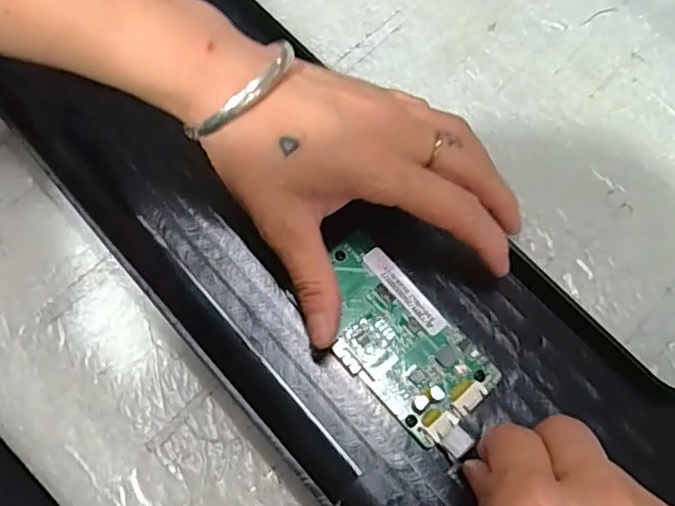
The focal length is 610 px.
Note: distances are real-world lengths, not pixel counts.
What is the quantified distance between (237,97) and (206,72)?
16 mm

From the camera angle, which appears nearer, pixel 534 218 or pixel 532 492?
pixel 532 492

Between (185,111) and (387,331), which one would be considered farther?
(387,331)

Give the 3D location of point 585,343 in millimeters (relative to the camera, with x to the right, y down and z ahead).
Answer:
(111, 41, 274)

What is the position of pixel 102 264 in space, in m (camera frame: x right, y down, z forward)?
(-0.114, 0.006, 0.294)

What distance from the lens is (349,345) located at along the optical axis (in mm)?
274

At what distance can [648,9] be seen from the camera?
14.15 inches

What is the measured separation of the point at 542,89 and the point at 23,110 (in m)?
0.27

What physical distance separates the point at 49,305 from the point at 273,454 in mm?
127

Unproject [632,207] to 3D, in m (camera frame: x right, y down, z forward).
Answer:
(0.150, -0.023, 0.311)

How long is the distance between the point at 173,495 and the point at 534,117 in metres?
0.26

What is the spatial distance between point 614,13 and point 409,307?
21.9cm

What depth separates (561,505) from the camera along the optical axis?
182 mm

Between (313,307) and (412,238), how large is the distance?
65mm

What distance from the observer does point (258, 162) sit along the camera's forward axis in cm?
24.3

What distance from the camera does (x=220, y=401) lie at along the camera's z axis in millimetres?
272

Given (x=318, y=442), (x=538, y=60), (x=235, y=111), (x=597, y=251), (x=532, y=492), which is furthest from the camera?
(x=538, y=60)

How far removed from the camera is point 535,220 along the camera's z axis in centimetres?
30.6

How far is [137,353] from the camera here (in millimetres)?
279

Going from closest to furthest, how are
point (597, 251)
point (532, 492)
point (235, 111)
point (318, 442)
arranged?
point (532, 492)
point (235, 111)
point (318, 442)
point (597, 251)

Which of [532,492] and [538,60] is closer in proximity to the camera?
[532,492]

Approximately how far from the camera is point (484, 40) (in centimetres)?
34.6

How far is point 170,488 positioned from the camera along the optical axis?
260 mm
